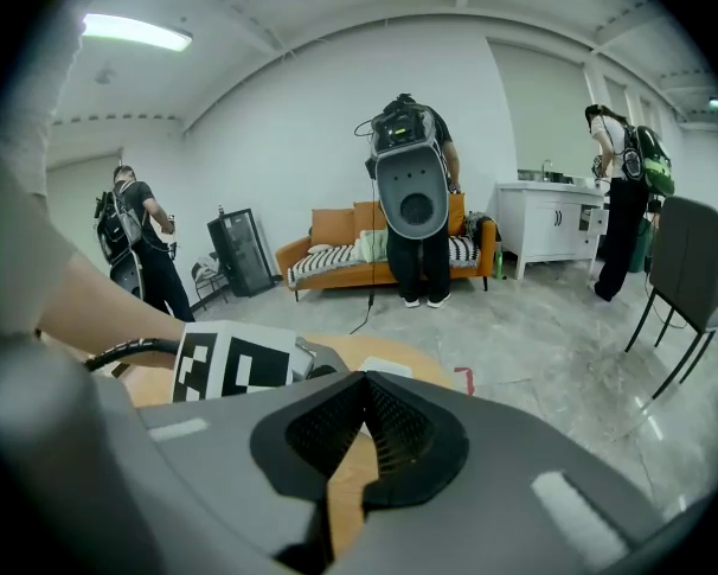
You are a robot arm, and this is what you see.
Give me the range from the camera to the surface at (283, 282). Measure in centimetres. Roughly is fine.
229

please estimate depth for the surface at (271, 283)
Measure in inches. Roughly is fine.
87

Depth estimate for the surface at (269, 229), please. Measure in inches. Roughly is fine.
81

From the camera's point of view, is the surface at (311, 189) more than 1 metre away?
Yes

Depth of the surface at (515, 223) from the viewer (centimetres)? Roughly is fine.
109

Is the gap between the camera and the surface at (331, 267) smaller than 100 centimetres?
No

